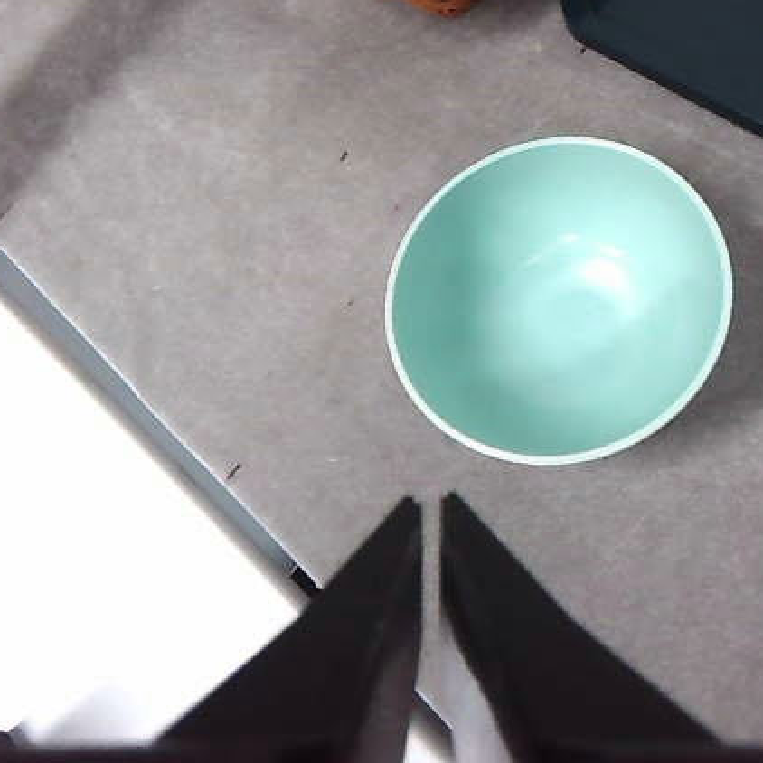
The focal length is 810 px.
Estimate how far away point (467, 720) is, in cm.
9.7
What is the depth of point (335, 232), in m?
0.39
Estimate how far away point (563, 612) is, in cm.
8.7
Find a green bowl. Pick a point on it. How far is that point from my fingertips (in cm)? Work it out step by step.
Where the fingertips would meet: at (433, 522), depth: about 12.3 cm
Green bowl: at (559, 302), depth: about 33.8 cm
Forward = object depth - fingertip depth = 33.8 - 12.3 = 21.5 cm
Right of the fingertips: about 5.4 cm
Down from the fingertips: about -3.9 cm
Total distance = sqrt(forward^2 + right^2 + down^2) = sqrt(21.5^2 + 5.4^2 + (-3.9)^2) = 22.5 cm
